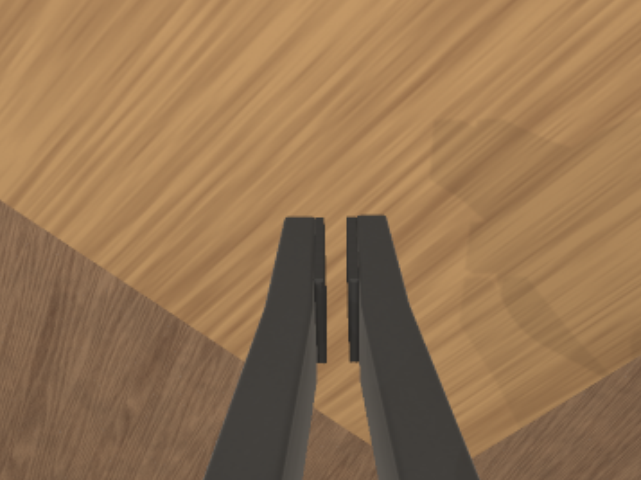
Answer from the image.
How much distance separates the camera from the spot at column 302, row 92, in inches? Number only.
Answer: 8.0
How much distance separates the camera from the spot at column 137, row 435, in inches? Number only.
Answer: 52.7
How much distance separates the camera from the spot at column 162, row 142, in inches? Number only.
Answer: 8.3
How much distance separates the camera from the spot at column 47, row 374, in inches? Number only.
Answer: 49.3
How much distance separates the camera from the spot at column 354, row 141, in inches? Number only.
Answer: 8.3
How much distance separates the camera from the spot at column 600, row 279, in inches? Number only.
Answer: 9.5
